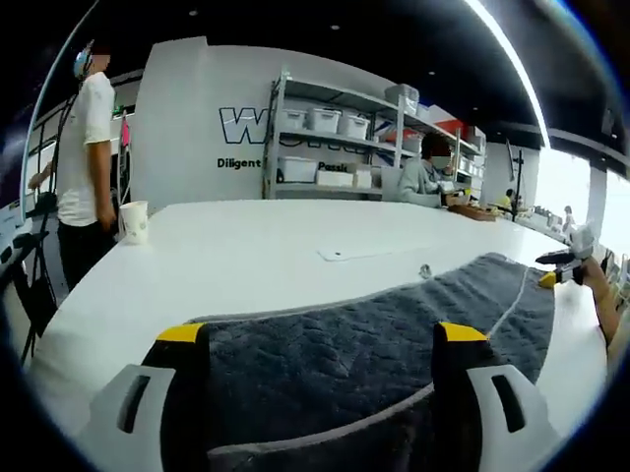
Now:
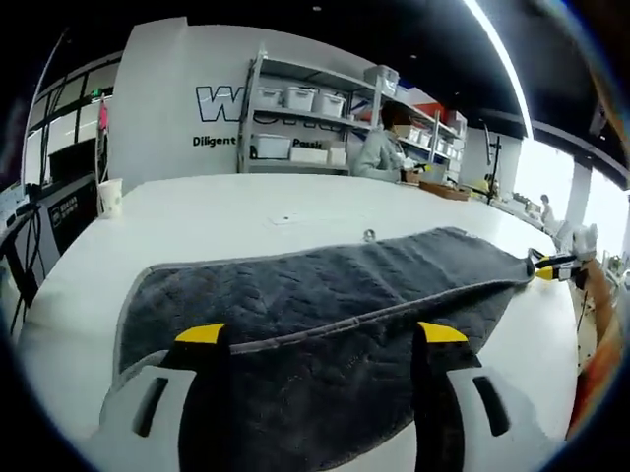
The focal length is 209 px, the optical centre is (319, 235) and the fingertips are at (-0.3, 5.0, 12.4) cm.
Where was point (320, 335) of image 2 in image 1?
[412, 395]
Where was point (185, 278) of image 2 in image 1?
[240, 336]
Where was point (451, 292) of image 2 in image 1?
[505, 323]
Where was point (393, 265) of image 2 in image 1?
[456, 305]
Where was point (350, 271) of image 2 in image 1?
[422, 317]
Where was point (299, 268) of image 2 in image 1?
[370, 318]
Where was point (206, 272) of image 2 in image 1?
[265, 328]
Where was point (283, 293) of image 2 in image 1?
[362, 350]
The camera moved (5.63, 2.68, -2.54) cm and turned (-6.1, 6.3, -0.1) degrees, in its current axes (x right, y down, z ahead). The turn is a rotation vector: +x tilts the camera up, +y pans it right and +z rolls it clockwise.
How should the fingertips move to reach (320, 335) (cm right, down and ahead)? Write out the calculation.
Same point in image 1: (412, 395)
Lens distortion: too large to triangulate
Depth by eye ≈ 15.9 cm
Right of the camera ≈ 0.1 cm
Down from the camera ≈ 8.3 cm
Offset = (right, down, depth) - fingertips = (0.1, 8.3, 15.9) - (-0.3, 5.0, 12.4) = (0.4, 3.3, 3.5) cm
Is that point where the fingertips would close? no
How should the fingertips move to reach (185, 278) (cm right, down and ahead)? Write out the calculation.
Same point in image 1: (240, 336)
Lens distortion: too large to triangulate
Depth by eye ≈ 19.3 cm
Right of the camera ≈ -14.7 cm
Down from the camera ≈ 4.8 cm
Offset = (right, down, depth) - fingertips = (-14.7, 4.8, 19.3) - (-0.3, 5.0, 12.4) = (-14.4, -0.2, 6.9) cm
Is that point where the fingertips would close? no
